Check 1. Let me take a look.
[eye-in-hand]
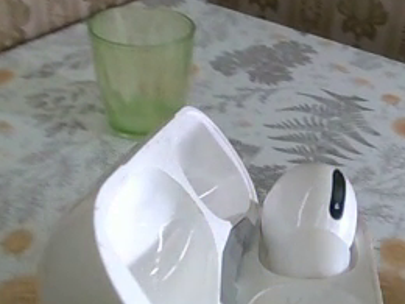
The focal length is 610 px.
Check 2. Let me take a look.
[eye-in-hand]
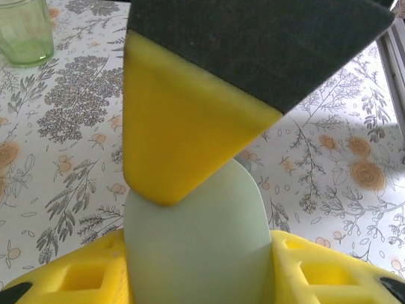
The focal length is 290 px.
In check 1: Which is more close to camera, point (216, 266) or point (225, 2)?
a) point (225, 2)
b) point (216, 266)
b) point (216, 266)
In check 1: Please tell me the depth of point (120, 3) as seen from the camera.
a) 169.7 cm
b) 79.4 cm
b) 79.4 cm
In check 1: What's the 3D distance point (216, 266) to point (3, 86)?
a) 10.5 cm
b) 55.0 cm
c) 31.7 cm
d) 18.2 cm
b) 55.0 cm
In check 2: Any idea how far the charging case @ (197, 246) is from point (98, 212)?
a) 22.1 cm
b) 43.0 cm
a) 22.1 cm
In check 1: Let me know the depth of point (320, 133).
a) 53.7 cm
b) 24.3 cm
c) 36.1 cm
a) 53.7 cm
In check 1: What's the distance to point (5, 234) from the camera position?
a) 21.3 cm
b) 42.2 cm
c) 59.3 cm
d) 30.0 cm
b) 42.2 cm
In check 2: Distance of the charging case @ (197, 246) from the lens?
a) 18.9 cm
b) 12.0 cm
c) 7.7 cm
c) 7.7 cm
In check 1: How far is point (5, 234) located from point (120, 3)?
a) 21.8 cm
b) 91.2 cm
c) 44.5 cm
c) 44.5 cm
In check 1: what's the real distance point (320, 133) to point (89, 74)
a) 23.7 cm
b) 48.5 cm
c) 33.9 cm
a) 23.7 cm
